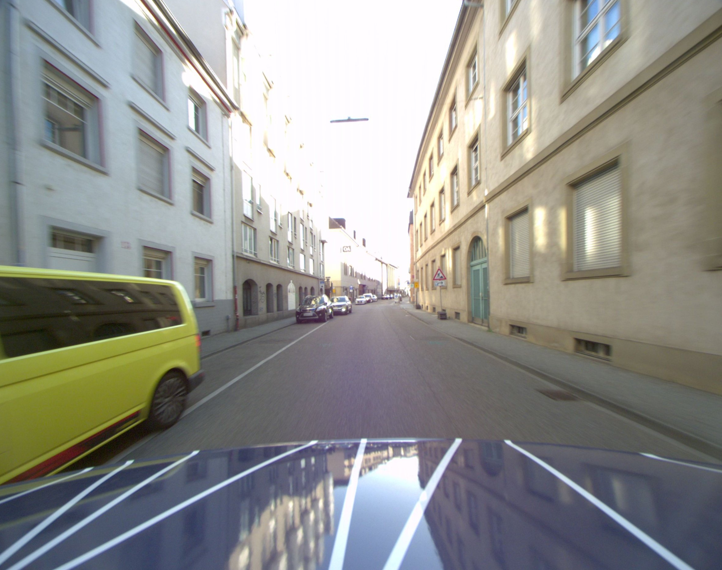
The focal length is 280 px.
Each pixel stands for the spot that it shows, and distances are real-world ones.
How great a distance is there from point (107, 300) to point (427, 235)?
2355cm

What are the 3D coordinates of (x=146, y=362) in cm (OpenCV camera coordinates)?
(-243, 89, 317)

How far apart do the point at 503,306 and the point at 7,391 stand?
10.5 metres

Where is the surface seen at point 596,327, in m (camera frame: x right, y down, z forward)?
(4.83, 0.88, 5.62)

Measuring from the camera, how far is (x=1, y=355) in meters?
1.97

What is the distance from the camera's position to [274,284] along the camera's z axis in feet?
57.1

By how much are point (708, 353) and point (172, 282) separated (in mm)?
11707

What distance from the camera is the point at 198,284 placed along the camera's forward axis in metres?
10.8

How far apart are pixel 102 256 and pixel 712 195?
35.8 feet

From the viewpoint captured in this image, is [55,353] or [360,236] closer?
[55,353]

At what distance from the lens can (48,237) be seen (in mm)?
5605

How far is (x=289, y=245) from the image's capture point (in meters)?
20.8

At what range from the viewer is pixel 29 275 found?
509cm

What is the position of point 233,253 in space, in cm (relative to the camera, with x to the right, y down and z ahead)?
(-560, -139, 1249)

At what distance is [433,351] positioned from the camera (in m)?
8.11

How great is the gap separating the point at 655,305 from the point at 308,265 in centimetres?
2367

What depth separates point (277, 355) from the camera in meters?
8.26

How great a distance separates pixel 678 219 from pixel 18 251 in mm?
10692

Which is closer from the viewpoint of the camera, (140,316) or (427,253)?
(140,316)

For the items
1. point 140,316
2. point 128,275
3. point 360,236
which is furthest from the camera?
point 360,236

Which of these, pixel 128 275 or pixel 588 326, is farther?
pixel 128 275

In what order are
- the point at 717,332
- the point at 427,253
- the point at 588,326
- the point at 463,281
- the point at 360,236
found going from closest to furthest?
the point at 717,332
the point at 588,326
the point at 463,281
the point at 427,253
the point at 360,236

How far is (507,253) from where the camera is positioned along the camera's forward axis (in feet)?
30.1
